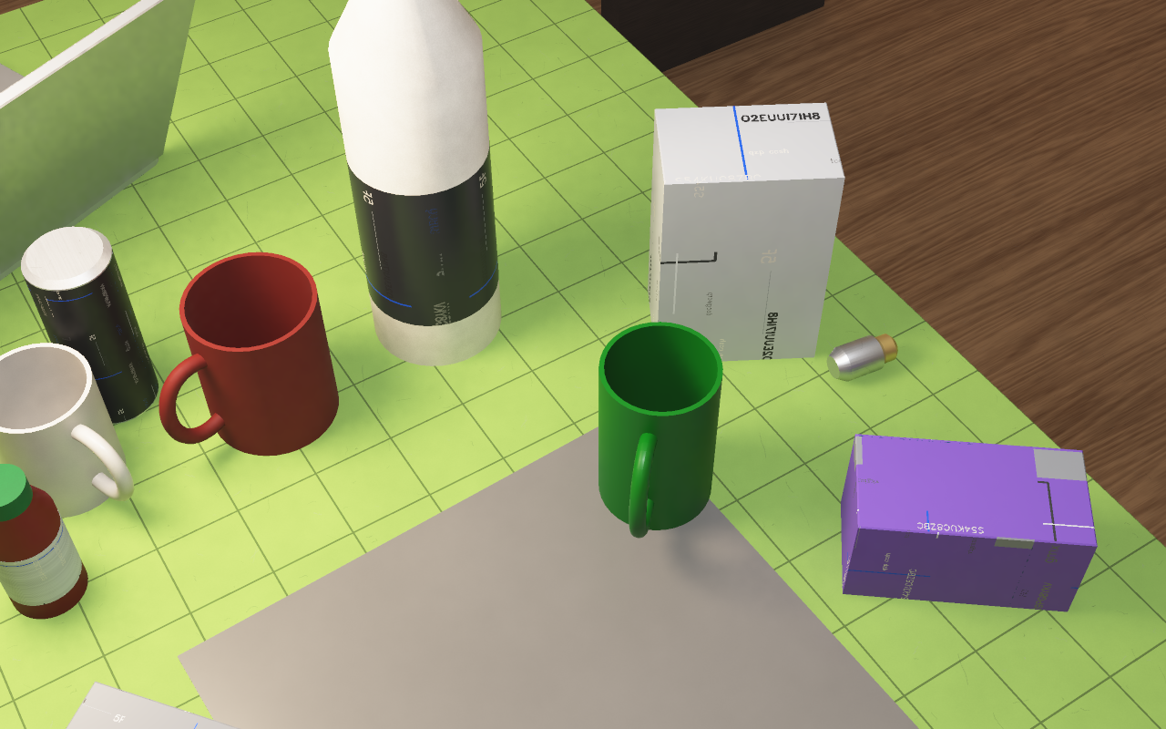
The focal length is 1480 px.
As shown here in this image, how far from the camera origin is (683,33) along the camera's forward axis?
244.4 cm

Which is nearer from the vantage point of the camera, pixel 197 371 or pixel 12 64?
pixel 197 371

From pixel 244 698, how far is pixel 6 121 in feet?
1.203

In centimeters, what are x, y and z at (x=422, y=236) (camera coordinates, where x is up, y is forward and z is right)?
(7.8, 90.6, -9.8)

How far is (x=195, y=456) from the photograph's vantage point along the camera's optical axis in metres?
0.949

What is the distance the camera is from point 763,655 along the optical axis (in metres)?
0.851

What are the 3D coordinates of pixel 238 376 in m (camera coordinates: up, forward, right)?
(-0.007, 0.890, -0.207)

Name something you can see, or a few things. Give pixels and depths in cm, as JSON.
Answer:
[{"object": "mug", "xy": [260, 380], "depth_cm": 89.3}]

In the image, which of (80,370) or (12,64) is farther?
(12,64)

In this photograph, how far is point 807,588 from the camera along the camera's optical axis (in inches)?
34.70

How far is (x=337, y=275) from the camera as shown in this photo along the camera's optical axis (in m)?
1.054

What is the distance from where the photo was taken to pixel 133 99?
1.005 metres

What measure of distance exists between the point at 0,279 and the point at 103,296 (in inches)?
8.16

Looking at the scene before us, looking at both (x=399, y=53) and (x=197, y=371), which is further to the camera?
(x=197, y=371)

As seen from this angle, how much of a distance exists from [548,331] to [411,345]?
0.097 meters

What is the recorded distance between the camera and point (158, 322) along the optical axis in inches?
40.37

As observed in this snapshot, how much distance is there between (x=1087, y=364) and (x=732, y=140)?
1316 mm

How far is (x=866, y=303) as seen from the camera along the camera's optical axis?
1.032 meters
